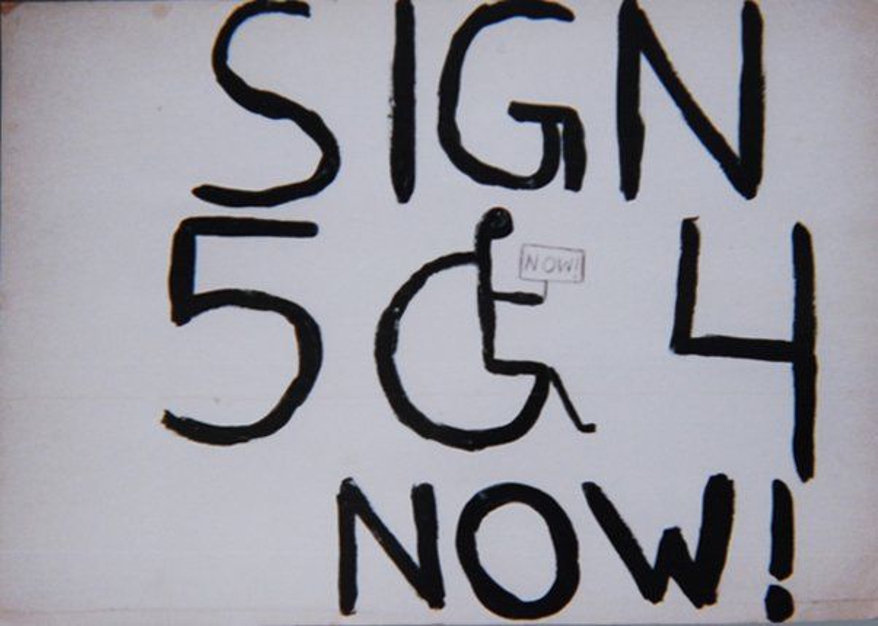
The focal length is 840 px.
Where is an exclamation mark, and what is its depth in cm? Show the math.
Position in the image: (781, 553)
Edge pixels: (779, 620), (782, 480)
Size in pixels = √((782 − 779)² + (620 − 480)²) = 140 px
Real size ≈ 11.5 cm
Distance = focal length × real size / size in pixels = 840 × 11.5 / 140 = 69.0 cm
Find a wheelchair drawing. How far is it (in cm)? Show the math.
Position in the image: (489, 356)
Edge pixels: (454, 254), (486, 447)
Size in pixels = √((486 − 454)² + (447 − 254)²) = 196 px
Real size ≈ 15.6 cm
Distance = focal length × real size / size in pixels = 840 × 15.6 / 196 = 66.9 cm
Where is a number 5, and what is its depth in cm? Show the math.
Position in the image: (244, 299)
Edge pixels: (220, 218), (261, 434)
Size in pixels = √((261 − 220)² + (434 − 218)²) = 220 px
Real size ≈ 17.5 cm
Distance = focal length × real size / size in pixels = 840 × 17.5 / 220 = 66.8 cm
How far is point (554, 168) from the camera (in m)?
0.680
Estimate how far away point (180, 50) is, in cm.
68.1
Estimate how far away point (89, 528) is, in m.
0.671
